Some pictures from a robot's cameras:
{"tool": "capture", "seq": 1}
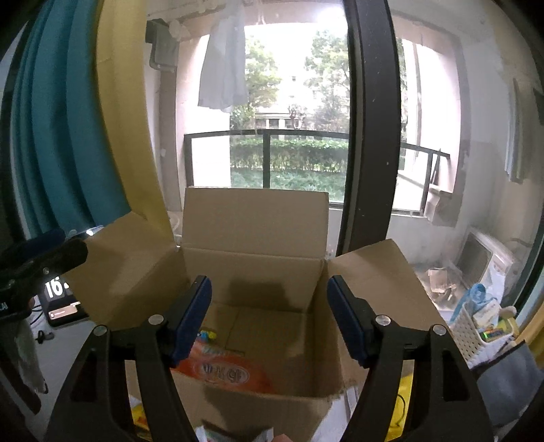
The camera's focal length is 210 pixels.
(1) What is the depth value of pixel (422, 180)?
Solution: 5.0 feet.
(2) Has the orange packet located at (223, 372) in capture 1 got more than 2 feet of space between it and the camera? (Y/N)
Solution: N.
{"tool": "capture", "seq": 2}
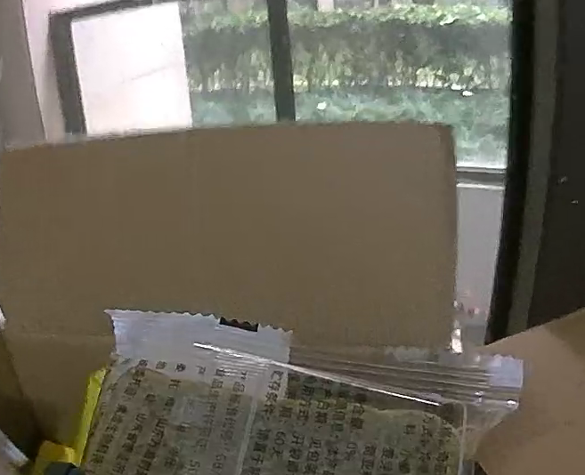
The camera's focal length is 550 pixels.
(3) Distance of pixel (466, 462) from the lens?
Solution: 0.3 feet.
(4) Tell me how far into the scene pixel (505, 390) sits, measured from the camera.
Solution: 0.4 feet.
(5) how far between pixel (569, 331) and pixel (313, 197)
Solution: 0.4 feet.
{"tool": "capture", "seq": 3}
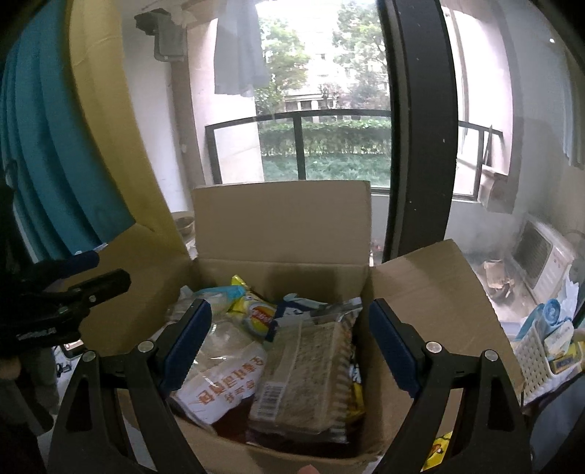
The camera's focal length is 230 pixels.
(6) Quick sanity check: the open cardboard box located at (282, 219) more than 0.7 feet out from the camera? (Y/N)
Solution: Y.
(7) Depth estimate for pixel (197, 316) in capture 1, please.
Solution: 0.3 feet.
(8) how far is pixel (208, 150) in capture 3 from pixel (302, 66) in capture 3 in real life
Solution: 3.3 feet.
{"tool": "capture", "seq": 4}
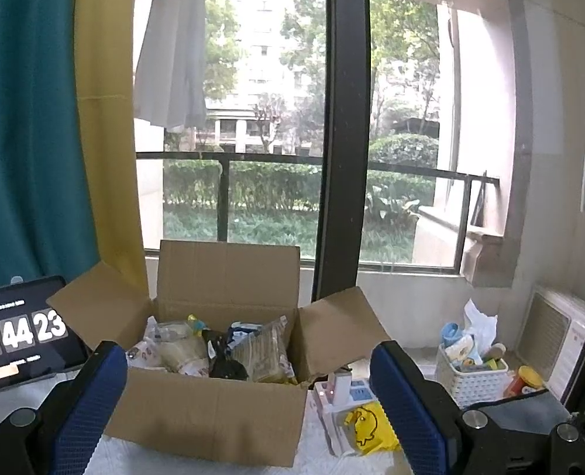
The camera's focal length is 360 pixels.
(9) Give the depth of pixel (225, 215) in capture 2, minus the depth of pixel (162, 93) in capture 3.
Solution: -3.1 feet.
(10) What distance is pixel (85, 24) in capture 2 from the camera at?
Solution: 5.4 feet.
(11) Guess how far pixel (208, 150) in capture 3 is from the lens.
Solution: 5.6 feet.
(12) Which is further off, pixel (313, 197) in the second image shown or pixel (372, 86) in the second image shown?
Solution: Pixel (372, 86) in the second image shown.
